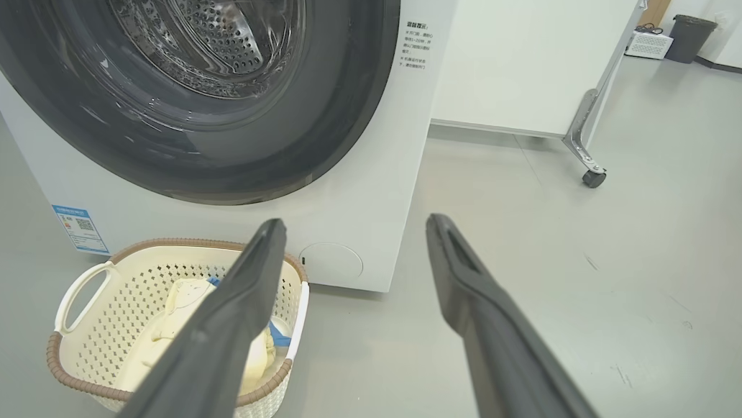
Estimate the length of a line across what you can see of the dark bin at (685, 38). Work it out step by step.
Real size ≈ 27.0 cm
Endpoints: (670, 35), (704, 43)
Apparent size = sqrt((704 - 670)^2 + (43 - 35)^2) = 35 px
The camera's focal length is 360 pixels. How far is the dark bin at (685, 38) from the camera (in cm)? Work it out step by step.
Distance = focal length * real size / apparent size = 360 * 27.0 / 35 = 277.7 cm
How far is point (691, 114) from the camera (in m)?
1.636
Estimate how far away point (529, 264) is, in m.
0.761
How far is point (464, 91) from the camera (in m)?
1.090
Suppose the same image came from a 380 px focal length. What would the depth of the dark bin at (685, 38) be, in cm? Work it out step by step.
Distance = focal length * real size / apparent size = 380 * 27.0 / 35 = 293.1 cm
